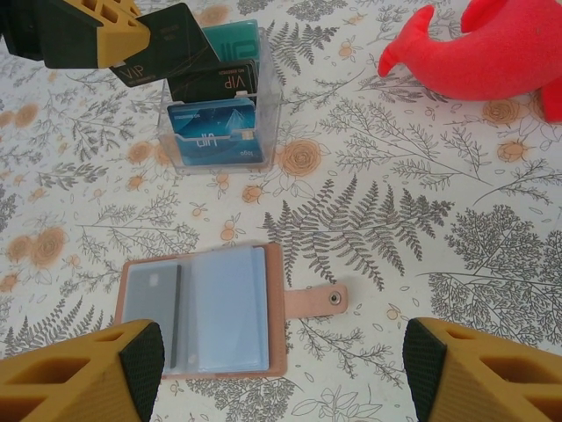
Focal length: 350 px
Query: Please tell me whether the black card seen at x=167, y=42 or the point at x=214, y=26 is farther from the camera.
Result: The point at x=214, y=26.
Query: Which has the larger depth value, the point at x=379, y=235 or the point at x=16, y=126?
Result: The point at x=16, y=126 is the more distant one.
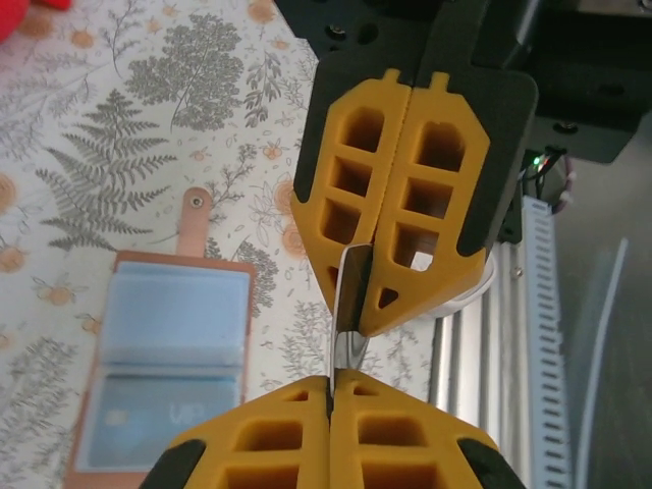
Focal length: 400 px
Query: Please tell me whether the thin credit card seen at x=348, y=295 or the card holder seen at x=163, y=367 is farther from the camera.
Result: The card holder.
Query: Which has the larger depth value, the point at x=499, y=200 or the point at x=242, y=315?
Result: The point at x=242, y=315 is the more distant one.
